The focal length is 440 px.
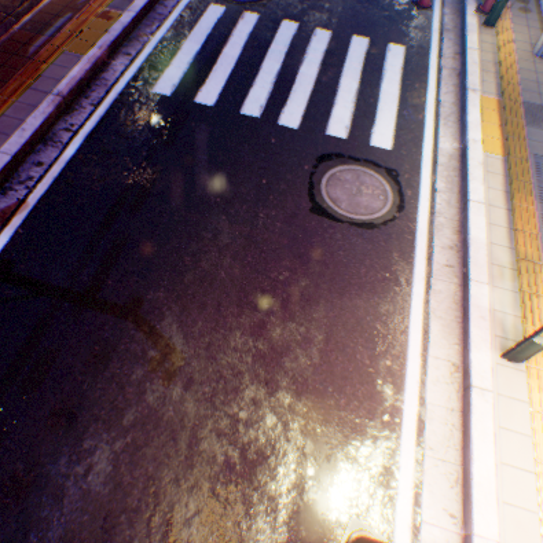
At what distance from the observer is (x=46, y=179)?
589 centimetres

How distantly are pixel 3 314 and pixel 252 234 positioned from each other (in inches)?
122

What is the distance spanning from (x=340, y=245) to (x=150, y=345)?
2.75m

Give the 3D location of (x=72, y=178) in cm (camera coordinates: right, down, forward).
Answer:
(-281, -132, 596)

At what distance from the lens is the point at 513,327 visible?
5.31 m

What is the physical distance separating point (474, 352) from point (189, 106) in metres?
5.48

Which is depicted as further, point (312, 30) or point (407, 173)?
point (312, 30)

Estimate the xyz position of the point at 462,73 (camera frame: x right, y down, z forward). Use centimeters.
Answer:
(357, -374, 833)

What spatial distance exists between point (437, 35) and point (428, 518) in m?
8.94

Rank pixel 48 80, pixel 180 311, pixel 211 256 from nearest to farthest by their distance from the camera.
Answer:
pixel 180 311, pixel 211 256, pixel 48 80

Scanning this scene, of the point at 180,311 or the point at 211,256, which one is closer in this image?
the point at 180,311

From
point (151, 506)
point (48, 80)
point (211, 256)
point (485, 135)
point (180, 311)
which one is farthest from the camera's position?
point (485, 135)

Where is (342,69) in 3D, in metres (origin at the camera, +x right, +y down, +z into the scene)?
(1.31, -3.78, 8.12)

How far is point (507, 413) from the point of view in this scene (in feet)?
15.6

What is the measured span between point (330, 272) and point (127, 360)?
8.75ft

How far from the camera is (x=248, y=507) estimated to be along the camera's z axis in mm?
4153

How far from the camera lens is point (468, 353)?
510 cm

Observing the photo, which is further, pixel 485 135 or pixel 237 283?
pixel 485 135

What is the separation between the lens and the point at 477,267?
572cm

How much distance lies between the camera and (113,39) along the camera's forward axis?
7.48 m

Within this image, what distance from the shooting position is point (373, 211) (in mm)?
6310

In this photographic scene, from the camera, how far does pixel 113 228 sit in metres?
5.59

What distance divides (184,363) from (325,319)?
1709 mm
